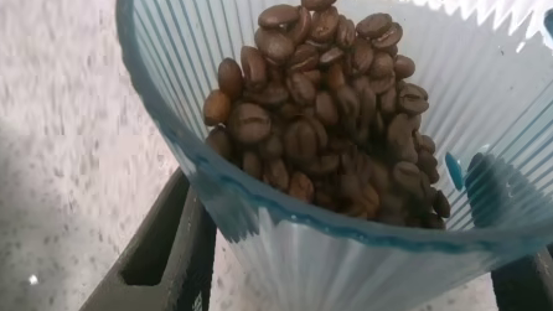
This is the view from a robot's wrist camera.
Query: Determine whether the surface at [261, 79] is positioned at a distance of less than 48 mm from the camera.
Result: No
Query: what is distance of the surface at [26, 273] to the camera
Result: Around 191 mm
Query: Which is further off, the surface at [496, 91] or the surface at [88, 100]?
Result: The surface at [88, 100]
